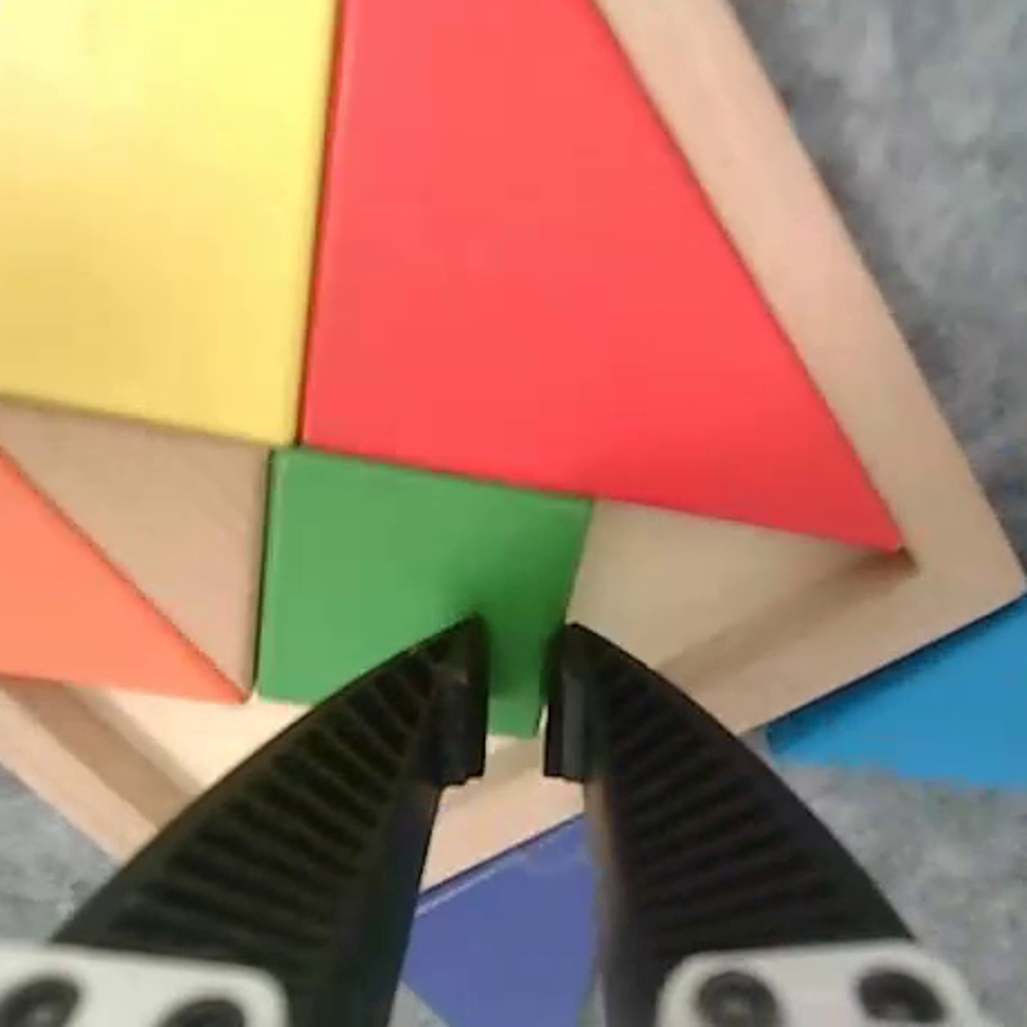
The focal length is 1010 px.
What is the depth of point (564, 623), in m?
0.118
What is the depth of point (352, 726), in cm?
10.1
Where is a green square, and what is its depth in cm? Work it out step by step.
Pixel: (417, 569)
Opposite edges: (263, 571), (558, 624)
Apparent size = sqrt((558 - 263)^2 + (624 - 571)^2) = 300 px
Physical size: about 3.5 cm
Distance = focal length * physical size / apparent size = 1010 * 3.5 / 300 = 11.8 cm
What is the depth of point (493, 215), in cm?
9.8
